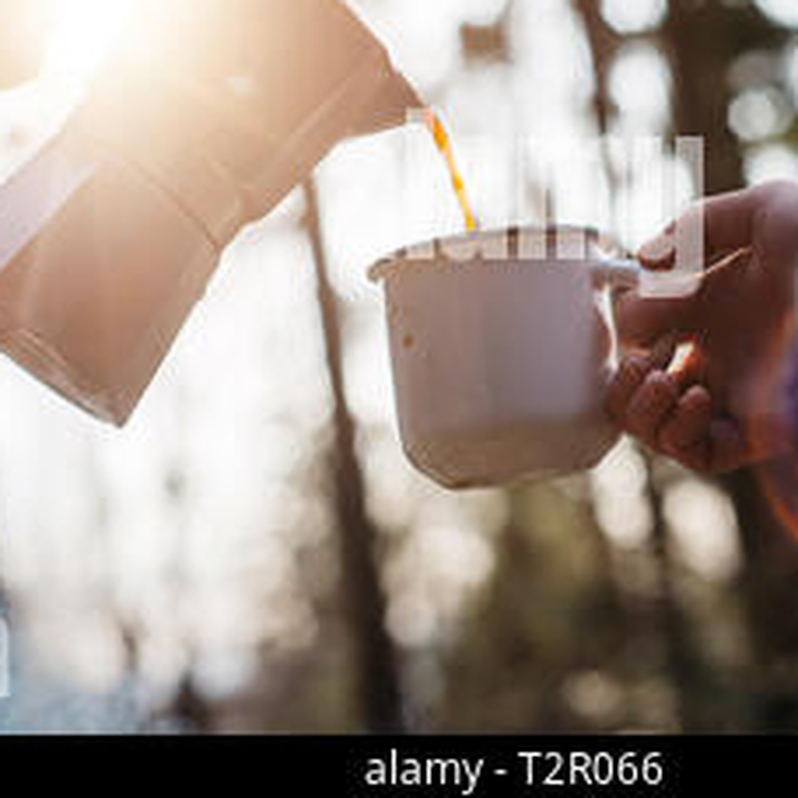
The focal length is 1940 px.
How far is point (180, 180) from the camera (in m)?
0.62
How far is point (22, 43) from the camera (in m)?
0.61
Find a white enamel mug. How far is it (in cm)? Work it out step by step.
Location: (502, 351)
Edge pixels: (484, 484), (519, 229)
Span in the image = sqrt((519 - 484)^2 + (484 - 229)^2) = 257 px
True span ≈ 8.4 cm
Distance from the camera = focal length * true span / span in the image = 1940 * 8.4 / 257 = 63.4 cm
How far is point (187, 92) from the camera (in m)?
0.62
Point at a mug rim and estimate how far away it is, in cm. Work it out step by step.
Location: (488, 236)
Edge pixels: (369, 267), (610, 236)
Span in the image = sqrt((610 - 369)^2 + (267 - 236)^2) = 243 px
True span ≈ 8.0 cm
Distance from the camera = focal length * true span / span in the image = 1940 * 8.0 / 243 = 63.9 cm
